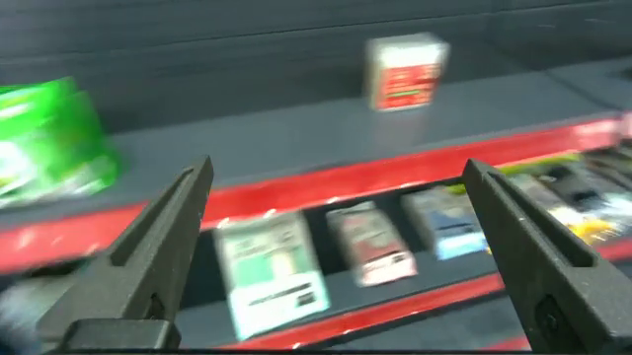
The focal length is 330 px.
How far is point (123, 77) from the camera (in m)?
0.563
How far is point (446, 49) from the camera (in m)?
0.593
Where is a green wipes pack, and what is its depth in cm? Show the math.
Location: (60, 163)
Edge pixels: (46, 83), (61, 198)
Size in pixels = √((61 − 46)² + (198 − 83)²) = 116 px
Real size ≈ 11.9 cm
Depth = focal length × real size ÷ size in pixels = 330 × 11.9 ÷ 116 = 33.9 cm
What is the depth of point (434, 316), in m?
1.064
